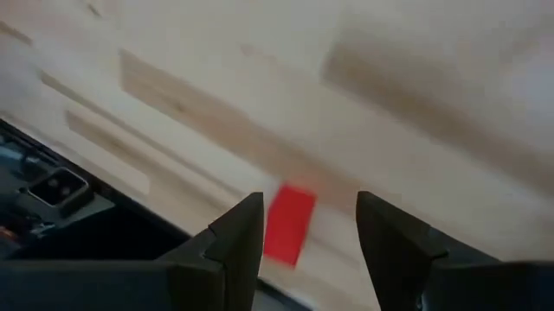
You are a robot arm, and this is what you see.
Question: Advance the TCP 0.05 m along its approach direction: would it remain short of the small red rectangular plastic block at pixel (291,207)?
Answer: yes

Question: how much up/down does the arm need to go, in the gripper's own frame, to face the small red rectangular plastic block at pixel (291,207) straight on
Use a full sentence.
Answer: The vertical component of the small red rectangular plastic block at pixel (291,207)'s offset from the gripper axis, in the wrist image, is 0.054 m down.

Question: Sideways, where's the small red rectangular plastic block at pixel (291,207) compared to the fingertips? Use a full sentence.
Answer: Centering the tool tip on the small red rectangular plastic block at pixel (291,207) calls for a sideways translation of 0.003 m left.

